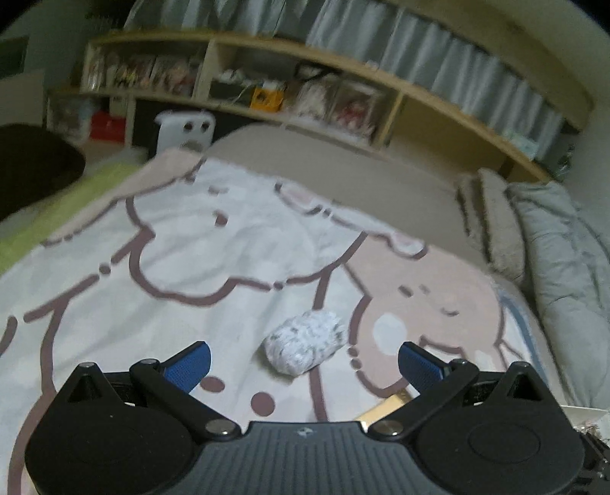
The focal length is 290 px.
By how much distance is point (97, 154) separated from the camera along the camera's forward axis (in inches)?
32.87

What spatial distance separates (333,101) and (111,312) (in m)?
0.983

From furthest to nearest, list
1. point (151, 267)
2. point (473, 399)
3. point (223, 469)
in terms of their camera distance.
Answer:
point (151, 267), point (473, 399), point (223, 469)

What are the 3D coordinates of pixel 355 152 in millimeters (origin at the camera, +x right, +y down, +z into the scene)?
(164, -404, 842)

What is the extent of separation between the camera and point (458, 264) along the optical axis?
1.559 feet

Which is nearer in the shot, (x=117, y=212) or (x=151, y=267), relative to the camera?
(x=151, y=267)

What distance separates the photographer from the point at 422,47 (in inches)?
31.56

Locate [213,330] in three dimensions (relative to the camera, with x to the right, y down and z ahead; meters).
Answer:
(-0.079, 0.045, 0.234)

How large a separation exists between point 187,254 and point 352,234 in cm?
25.2

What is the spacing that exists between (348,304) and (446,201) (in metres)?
0.705

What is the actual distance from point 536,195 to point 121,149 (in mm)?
1473

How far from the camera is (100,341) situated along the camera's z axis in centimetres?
17.7

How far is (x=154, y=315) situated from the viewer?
8.57 inches

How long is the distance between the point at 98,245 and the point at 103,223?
42 mm

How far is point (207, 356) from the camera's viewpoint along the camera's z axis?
5.01 inches

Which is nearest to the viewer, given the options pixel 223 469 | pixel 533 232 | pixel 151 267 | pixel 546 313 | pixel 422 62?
pixel 223 469

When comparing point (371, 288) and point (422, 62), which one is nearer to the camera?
point (371, 288)

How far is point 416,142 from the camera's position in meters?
1.033

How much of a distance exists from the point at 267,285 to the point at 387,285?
0.165 m

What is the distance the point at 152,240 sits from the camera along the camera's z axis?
278mm

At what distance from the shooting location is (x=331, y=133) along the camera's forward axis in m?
0.884

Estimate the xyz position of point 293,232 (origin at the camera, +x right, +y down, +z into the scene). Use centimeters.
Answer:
(-1.5, -6.3, 38.8)

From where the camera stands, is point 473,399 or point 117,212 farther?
point 117,212
